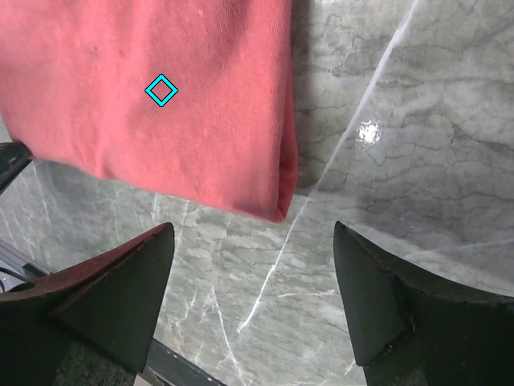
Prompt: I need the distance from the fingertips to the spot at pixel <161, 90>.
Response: 0.083 m

